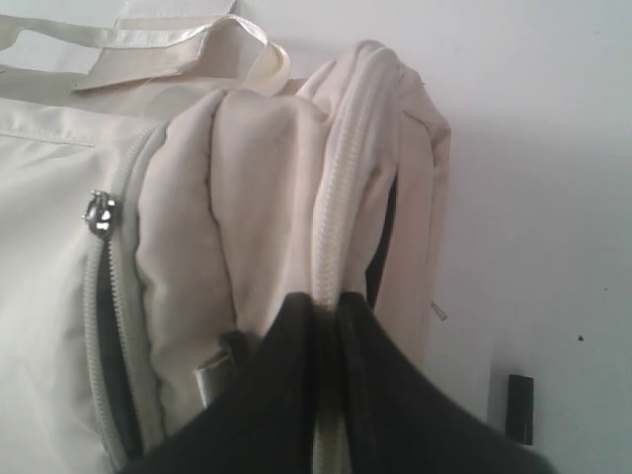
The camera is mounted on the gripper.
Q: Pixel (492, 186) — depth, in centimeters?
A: 32.3 centimeters
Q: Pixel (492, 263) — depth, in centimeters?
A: 30.3 centimeters
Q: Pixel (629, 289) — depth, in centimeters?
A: 28.3 centimeters
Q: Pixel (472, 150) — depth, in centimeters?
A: 33.5 centimeters
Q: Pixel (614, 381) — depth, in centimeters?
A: 26.6 centimeters
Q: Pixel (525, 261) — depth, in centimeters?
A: 30.0 centimeters
